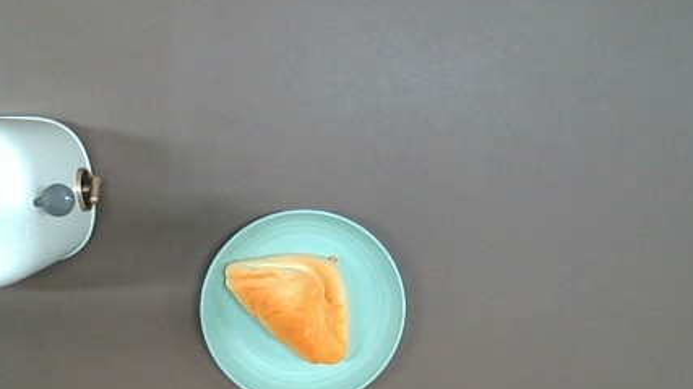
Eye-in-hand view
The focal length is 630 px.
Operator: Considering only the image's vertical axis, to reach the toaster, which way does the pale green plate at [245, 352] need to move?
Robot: Up
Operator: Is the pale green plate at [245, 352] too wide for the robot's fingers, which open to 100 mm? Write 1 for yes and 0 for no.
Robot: 1
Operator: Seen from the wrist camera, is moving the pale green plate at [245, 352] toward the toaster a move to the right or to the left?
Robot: Left
